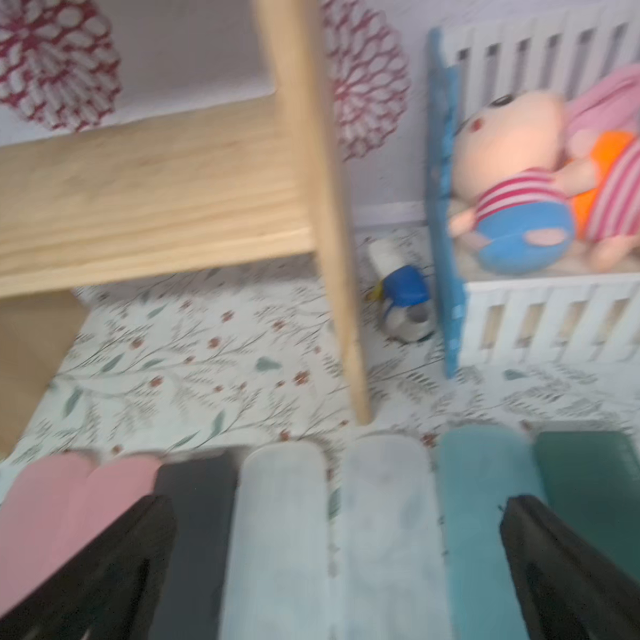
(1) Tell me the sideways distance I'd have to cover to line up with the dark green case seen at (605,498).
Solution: right 18.9 cm
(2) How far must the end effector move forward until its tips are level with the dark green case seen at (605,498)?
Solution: roughly 11.2 cm
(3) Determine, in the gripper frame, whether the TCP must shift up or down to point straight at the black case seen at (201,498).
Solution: down
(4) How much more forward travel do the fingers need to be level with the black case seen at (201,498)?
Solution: roughly 14.1 cm
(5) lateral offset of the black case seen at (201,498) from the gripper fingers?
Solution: left 11.6 cm
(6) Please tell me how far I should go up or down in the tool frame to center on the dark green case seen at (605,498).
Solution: down 13.6 cm
